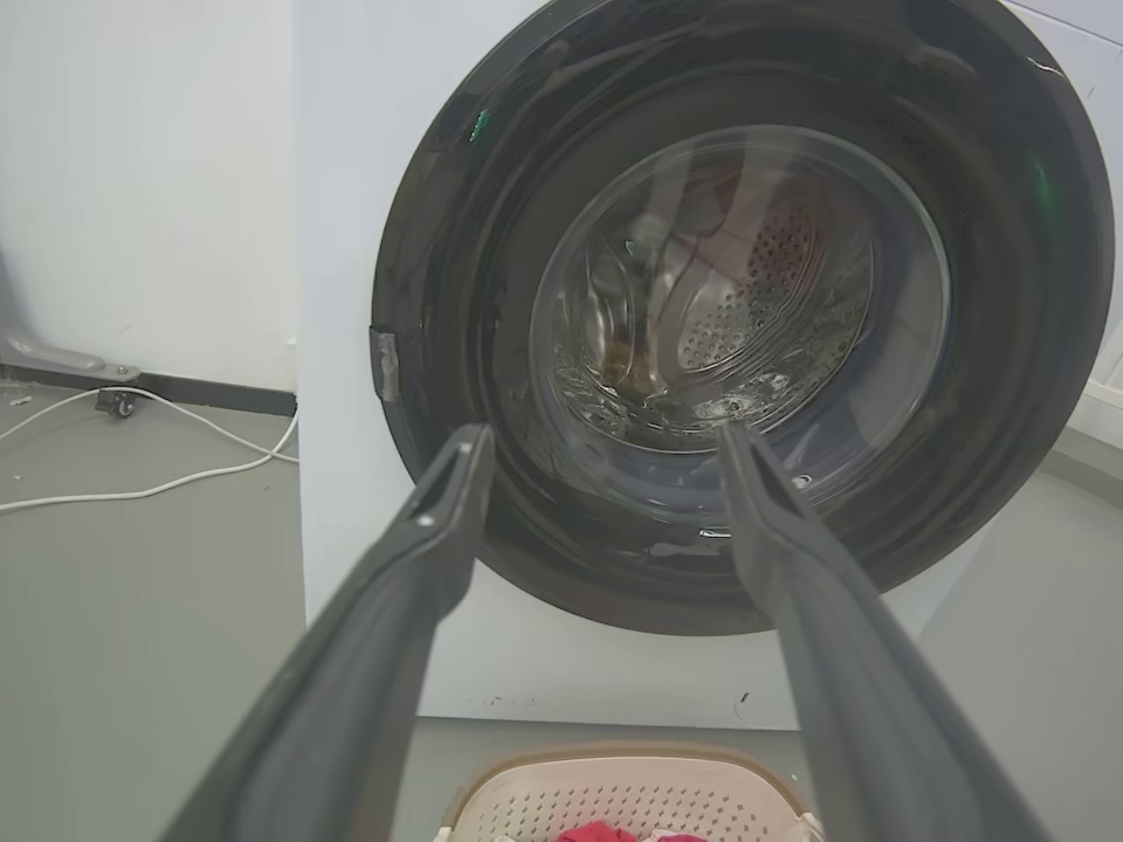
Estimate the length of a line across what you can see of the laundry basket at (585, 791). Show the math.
Real span ≈ 27.3 cm
Endpoints: (461, 791), (796, 791)
Span in pixels = 796 - 461 = 335 px
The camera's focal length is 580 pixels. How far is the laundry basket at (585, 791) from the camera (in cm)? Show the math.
Depth = focal length * real span / span in pixels = 580 * 27.3 / 335 = 47.3 cm
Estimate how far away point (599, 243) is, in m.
0.41
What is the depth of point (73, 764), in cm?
51.2
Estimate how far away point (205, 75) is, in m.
0.82
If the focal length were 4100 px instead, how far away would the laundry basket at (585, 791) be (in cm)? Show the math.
Depth = focal length * real span / span in pixels = 4100 * 27.3 / 335 = 334.1 cm
